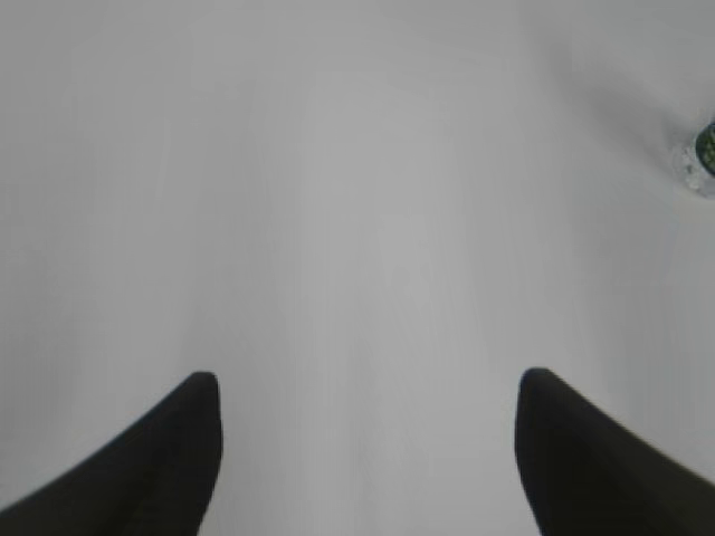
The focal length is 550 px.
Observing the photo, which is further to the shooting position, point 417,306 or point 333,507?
point 417,306

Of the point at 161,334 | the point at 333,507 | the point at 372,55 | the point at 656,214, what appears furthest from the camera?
the point at 372,55

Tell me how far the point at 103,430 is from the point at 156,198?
17.3cm

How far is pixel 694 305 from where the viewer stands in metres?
0.41

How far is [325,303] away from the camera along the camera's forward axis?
395mm

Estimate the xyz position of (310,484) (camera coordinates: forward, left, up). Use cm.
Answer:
(34.1, 2.9, -14.5)

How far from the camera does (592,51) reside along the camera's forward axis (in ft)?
1.71

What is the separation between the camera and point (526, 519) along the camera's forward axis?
340 millimetres

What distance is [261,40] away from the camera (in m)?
0.51

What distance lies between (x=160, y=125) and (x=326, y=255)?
183 mm

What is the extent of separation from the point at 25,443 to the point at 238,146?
257 mm

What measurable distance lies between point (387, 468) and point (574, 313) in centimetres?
17.6

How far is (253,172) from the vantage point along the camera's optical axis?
0.44 m

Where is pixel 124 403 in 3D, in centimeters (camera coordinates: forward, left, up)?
(35.6, 15.0, -9.9)

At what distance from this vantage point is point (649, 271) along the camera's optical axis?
421 mm

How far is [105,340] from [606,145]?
1.388 feet

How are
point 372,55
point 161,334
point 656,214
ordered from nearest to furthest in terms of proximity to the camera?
point 161,334 < point 656,214 < point 372,55

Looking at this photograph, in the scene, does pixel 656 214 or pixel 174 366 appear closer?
pixel 174 366

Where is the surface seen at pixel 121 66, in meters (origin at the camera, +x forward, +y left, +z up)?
(0.486, 0.207, 0.161)

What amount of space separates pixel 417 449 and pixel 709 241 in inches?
11.25

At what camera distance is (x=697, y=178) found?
0.44 m

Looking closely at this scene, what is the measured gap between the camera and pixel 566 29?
534 millimetres

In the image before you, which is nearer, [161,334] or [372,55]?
[161,334]
